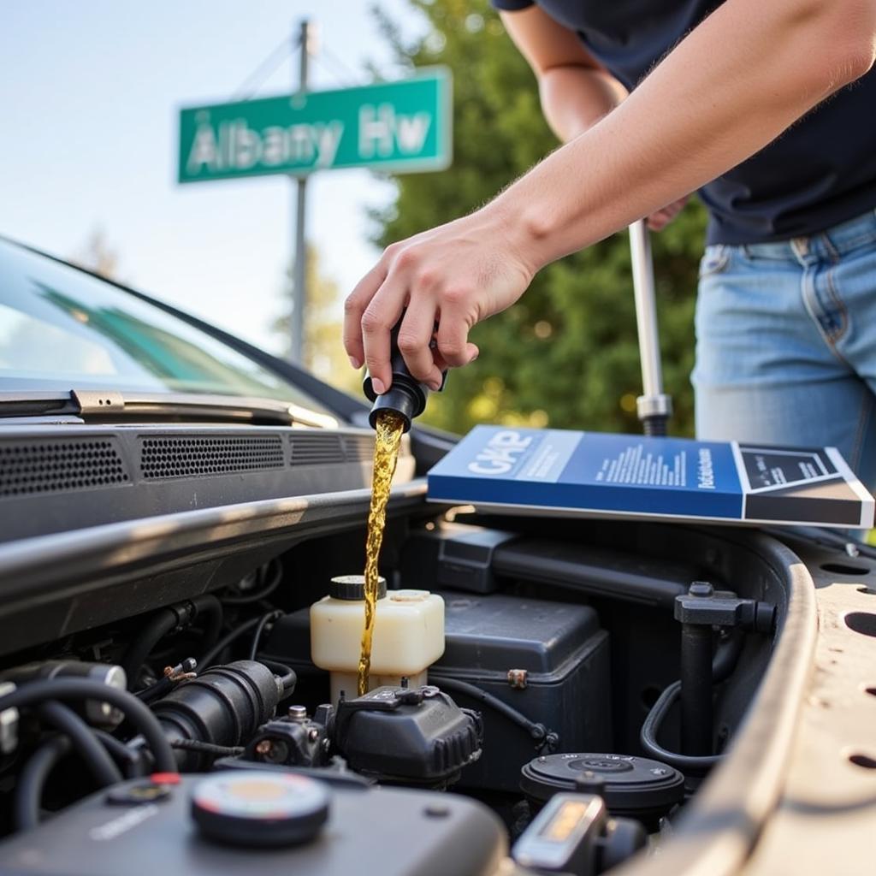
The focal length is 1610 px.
distance from the car battery near (504, 669) to the round black cap near (617, 776) is roughly 19.4cm
Checking pixel (73, 515) against the car battery near (504, 669), the farther from the camera turns out to be the car battery near (504, 669).
In camera coordinates, the black hose near (499, 707) has a depth of 118.9cm.
Measured in 3D, the distance from the black plastic engine cover near (407, 734) to the black hose near (499, 707) is 17.1cm.
The depth of the black plastic engine cover near (407, 734) is 103.1cm.
